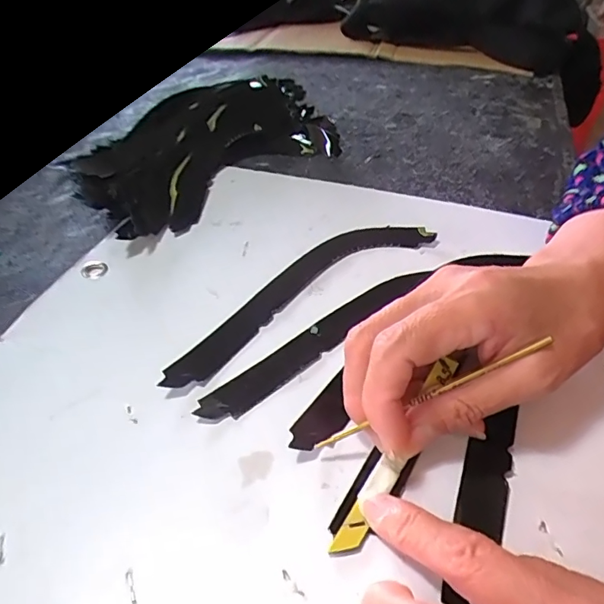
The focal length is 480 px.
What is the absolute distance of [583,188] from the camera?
0.29m

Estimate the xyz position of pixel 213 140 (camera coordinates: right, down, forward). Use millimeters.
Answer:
(-74, -135, 397)

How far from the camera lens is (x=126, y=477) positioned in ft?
0.68

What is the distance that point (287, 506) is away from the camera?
195 millimetres

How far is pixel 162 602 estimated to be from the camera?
170 millimetres

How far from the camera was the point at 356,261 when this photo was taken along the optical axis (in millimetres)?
310

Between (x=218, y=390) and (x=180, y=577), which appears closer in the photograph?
(x=180, y=577)

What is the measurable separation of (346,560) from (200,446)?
0.261 ft

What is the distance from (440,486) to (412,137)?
33.3 cm

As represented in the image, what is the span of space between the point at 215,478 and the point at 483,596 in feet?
0.36

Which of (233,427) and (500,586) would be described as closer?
(500,586)

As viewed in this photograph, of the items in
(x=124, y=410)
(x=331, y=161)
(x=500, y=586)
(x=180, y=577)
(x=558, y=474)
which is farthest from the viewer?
(x=331, y=161)

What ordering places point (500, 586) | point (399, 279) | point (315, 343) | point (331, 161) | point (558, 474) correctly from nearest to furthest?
point (500, 586)
point (558, 474)
point (315, 343)
point (399, 279)
point (331, 161)

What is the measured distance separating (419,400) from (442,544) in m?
0.06

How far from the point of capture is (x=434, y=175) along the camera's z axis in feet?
1.27

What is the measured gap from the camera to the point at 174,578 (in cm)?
17.7

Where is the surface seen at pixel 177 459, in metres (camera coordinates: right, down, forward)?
(-0.056, 0.070, 0.213)

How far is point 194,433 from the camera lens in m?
0.22

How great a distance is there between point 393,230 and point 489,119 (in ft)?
0.73

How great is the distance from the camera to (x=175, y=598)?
0.562ft

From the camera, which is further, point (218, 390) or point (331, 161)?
point (331, 161)

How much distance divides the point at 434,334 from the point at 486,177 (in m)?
0.26

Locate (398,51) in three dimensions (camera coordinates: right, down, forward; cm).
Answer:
(11.8, -30.8, 58.4)
